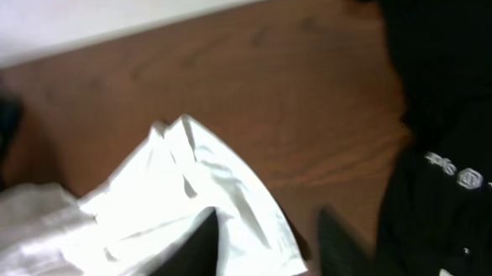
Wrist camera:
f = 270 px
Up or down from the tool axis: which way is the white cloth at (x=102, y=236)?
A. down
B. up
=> A.
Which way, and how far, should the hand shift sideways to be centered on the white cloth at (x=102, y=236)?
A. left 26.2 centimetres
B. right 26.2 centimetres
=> A.
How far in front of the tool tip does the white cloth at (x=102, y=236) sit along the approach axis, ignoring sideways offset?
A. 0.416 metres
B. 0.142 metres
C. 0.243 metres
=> C.
